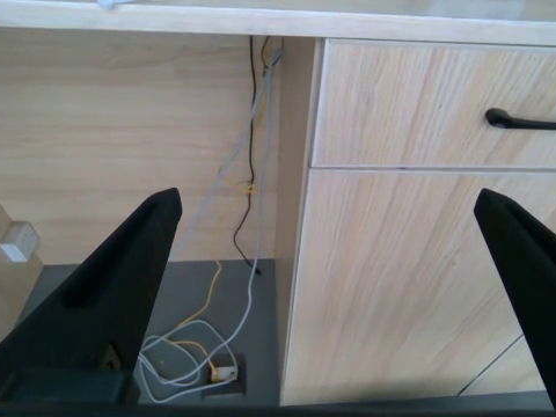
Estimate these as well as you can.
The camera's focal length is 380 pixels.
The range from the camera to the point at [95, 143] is 0.900 m.
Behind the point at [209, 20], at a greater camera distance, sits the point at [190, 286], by 0.862 m.
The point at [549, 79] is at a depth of 0.305 m.
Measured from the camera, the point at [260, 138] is 0.862 m away.
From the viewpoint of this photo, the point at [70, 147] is 0.911 m away.
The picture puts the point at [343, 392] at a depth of 0.851 m.
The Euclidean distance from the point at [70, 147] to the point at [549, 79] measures 0.932 m.
